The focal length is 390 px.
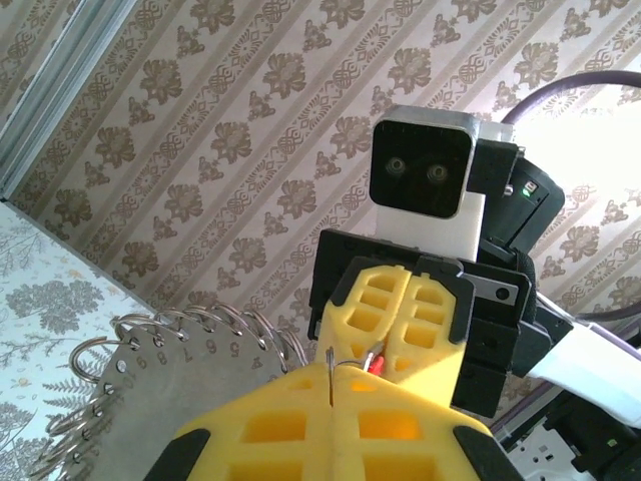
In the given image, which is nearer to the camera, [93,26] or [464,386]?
[464,386]

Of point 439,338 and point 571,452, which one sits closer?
point 439,338

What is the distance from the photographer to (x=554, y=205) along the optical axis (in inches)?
9.76

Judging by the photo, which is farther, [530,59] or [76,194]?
[76,194]

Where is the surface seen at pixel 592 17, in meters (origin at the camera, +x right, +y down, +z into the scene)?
(0.400, -0.333, 0.577)

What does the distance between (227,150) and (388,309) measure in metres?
0.555

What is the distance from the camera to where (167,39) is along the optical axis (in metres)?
0.590

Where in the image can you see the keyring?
(331, 366)

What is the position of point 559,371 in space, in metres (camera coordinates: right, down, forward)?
(0.196, 0.108, 0.322)

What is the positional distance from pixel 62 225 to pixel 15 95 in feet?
0.713

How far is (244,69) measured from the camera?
60.2 centimetres

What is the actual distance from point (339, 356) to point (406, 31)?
23.23 inches

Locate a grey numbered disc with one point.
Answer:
(170, 401)

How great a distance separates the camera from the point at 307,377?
8.3 centimetres

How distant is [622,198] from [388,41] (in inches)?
18.71

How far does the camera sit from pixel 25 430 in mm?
385

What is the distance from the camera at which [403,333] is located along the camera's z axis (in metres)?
0.134

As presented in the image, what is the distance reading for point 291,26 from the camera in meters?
0.584

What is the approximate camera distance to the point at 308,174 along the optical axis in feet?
2.130
